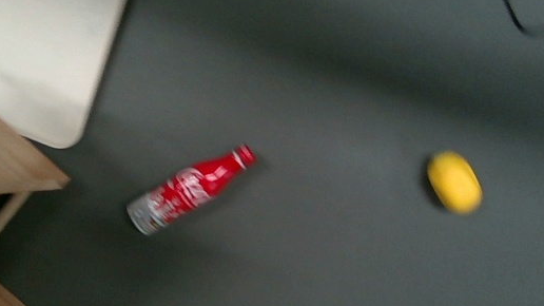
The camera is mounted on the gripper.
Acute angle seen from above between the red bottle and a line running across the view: 30°
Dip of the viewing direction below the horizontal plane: 89°
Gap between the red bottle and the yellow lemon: 23.9 cm
